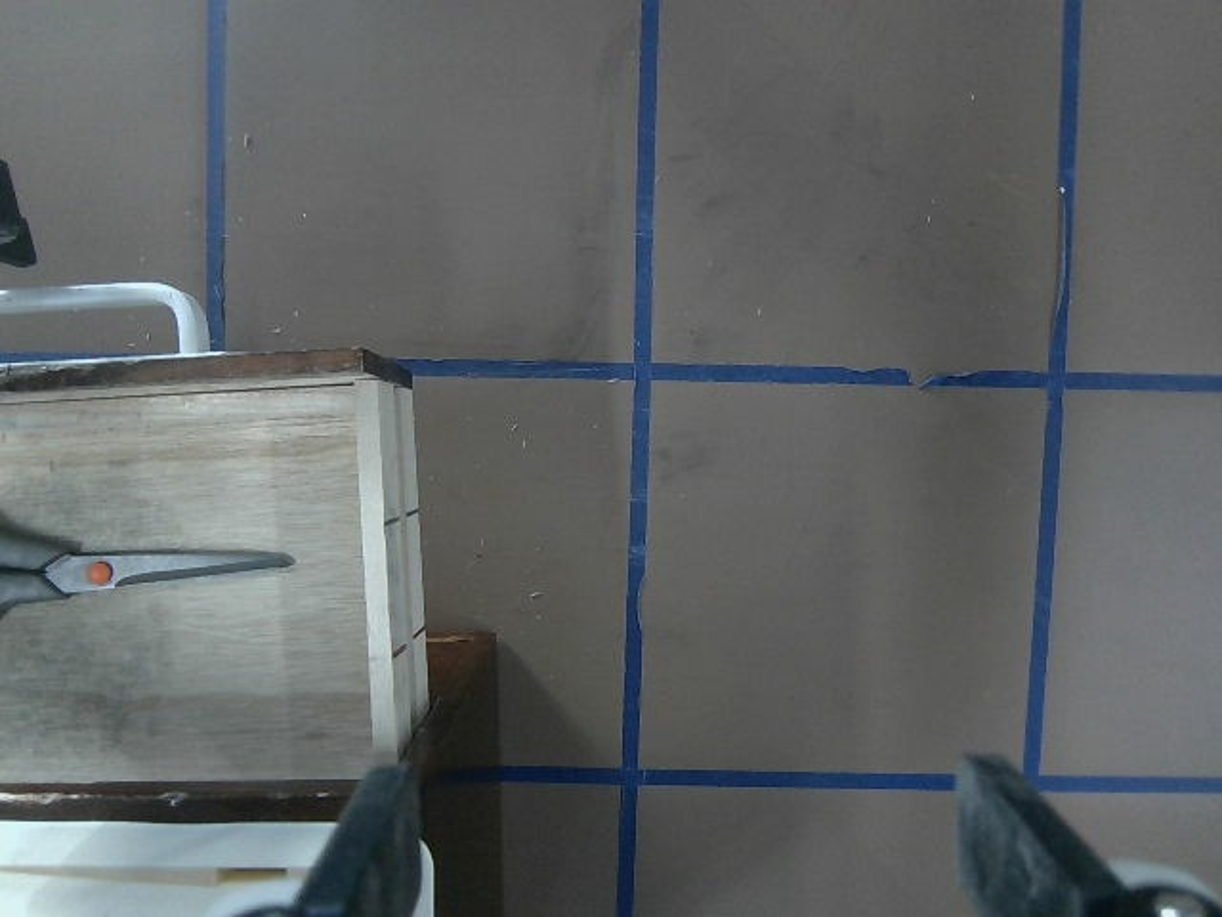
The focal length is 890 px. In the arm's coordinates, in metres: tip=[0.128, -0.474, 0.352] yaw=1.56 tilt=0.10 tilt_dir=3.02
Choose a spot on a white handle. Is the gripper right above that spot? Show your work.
White handle: pixel (31, 300)
Going straight down, the gripper lands at: (635, 556)
Offset right in the image: about -0.246 m
Offset up in the image: about 0.126 m
Image right, in the arm's axes = (cos(yaw), sin(yaw)) = (cos(1.56), sin(1.56)) = (0.011, 1.000)
Image up, in the arm's axes = (-sin(yaw), cos(yaw)) = (-1.000, 0.011)
Move = offset right * image right + offset up * image up = -0.246 * (0.011, 1.000) + 0.126 * (-1.000, 0.011) = (-0.129, -0.245) m
Goal = tip + move = (0.128, -0.474) + (-0.129, -0.245) = (-0.001, -0.719) m
Distance to move = sqrt((-0.129)^2 + (-0.245)^2) = 0.277 m
Lined up (within 0.02 m)? 0.277 >= 0.02, so no
